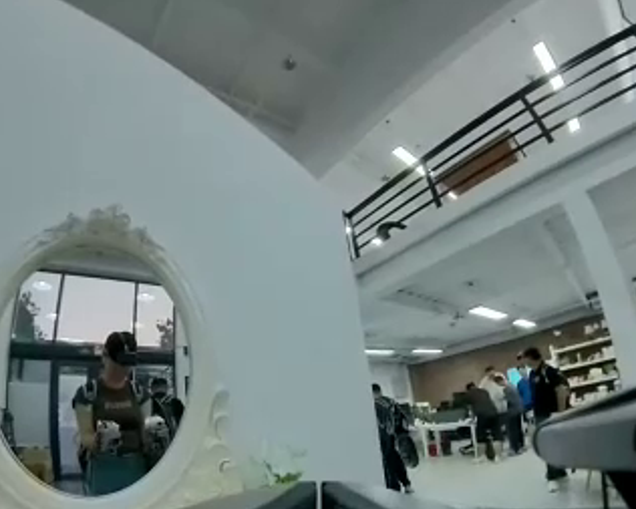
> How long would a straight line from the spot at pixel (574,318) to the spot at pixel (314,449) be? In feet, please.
about 23.9 feet
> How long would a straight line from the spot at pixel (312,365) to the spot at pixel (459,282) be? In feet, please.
about 11.9 feet
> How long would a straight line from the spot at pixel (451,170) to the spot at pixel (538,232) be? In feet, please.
about 3.7 feet
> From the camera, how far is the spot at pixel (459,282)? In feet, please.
about 13.0 feet
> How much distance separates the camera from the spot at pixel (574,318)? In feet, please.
about 17.6 feet
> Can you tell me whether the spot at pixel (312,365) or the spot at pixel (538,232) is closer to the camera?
the spot at pixel (312,365)
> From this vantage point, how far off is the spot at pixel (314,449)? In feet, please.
about 2.4 feet
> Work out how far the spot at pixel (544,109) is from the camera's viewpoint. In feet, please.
about 8.6 feet
